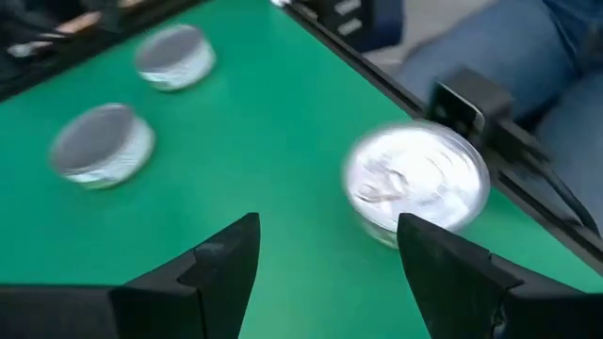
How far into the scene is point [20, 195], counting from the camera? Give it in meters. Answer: Approximately 0.309 m
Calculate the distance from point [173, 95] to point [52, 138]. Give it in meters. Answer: Approximately 0.152 m
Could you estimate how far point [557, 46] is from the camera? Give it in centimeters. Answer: Approximately 36.2 cm
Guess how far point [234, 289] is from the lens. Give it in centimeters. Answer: Approximately 7.3 cm
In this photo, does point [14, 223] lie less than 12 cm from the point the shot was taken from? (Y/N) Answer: N
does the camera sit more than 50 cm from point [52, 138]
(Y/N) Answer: N
